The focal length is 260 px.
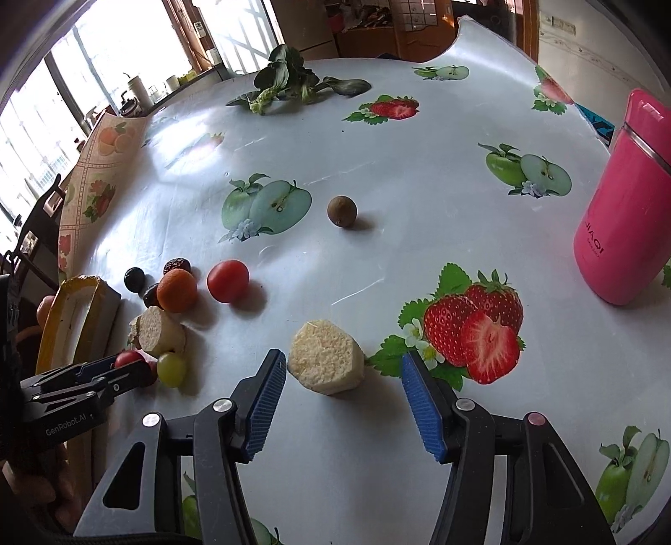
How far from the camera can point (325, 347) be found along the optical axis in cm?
11.4

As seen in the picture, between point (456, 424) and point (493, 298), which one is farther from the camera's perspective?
point (493, 298)

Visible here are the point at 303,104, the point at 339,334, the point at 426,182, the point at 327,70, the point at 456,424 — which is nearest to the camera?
the point at 456,424

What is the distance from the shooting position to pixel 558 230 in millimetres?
141

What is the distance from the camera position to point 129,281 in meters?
0.206

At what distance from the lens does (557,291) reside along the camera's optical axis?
0.398ft

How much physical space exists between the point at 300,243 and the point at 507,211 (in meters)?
0.161

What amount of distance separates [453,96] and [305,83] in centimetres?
20.2

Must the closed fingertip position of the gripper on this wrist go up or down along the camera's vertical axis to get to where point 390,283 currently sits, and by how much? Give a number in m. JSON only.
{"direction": "up", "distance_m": 0.039}

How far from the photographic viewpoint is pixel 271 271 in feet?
0.611

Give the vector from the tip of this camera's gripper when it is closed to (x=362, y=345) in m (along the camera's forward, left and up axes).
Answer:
(0.012, -0.011, 0.005)

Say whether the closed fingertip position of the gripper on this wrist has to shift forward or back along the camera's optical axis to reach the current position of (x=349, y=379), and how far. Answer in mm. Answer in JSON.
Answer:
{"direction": "back", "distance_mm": 21}

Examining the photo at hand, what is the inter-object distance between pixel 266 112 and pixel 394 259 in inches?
11.69

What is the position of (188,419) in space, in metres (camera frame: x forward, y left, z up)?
(0.069, 0.052, -0.045)

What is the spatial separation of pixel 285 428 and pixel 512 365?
128 millimetres

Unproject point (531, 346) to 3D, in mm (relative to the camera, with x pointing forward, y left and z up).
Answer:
(112, -105, -32)

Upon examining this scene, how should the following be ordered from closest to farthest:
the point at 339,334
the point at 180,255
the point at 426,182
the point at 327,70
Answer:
the point at 339,334
the point at 426,182
the point at 180,255
the point at 327,70

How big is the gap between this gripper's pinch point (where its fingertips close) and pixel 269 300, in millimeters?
73

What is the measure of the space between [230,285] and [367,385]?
0.366ft

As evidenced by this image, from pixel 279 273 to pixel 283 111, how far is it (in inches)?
10.05

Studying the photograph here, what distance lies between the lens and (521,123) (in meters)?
0.202

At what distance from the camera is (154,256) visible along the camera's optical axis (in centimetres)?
23.1

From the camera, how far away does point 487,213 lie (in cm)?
16.3

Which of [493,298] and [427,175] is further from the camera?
[427,175]

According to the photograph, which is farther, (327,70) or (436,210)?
(327,70)

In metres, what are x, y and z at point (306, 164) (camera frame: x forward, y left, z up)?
(0.231, 0.035, 0.121)

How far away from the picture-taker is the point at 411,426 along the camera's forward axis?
0.367 ft
